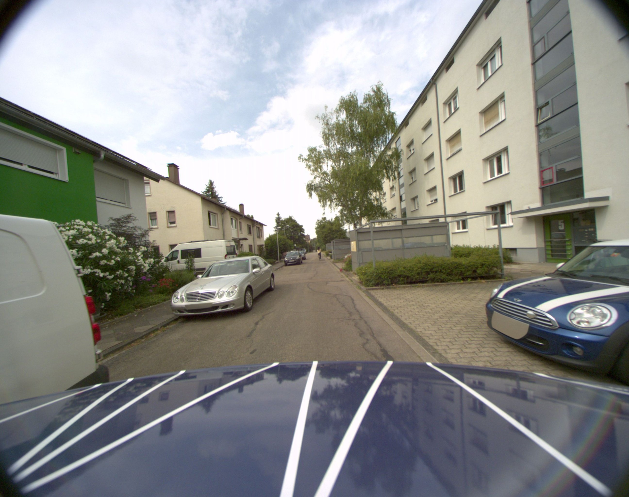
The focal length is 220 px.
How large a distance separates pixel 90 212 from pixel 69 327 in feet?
31.5

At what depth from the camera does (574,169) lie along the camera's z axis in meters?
10.2

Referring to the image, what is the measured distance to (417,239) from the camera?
10547 millimetres

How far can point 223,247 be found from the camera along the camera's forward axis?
15.2 m

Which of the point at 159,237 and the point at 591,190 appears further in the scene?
the point at 159,237

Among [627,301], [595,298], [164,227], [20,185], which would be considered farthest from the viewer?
[164,227]

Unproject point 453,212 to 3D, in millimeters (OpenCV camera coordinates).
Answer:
(10070, -2801, 16153)

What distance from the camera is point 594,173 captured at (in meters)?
7.89

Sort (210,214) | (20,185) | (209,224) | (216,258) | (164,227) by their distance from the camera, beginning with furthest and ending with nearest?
(209,224) → (210,214) → (164,227) → (216,258) → (20,185)

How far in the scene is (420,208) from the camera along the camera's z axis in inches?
838

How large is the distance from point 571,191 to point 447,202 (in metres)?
6.93

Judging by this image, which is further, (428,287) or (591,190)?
(591,190)

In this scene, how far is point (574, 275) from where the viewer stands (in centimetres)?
325

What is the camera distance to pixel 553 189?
10.2 m

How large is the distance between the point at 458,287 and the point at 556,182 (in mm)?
8369

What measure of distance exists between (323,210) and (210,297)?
20045 millimetres

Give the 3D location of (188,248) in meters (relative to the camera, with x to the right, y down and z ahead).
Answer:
(-8.81, -0.20, 15.32)

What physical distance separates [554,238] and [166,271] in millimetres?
18311

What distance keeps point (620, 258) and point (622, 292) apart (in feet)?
1.77

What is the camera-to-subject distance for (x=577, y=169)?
33.4 feet

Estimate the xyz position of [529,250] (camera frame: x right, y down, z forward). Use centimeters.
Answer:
(1030, -4, 1064)

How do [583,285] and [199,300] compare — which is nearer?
[583,285]

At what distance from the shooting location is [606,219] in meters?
7.68
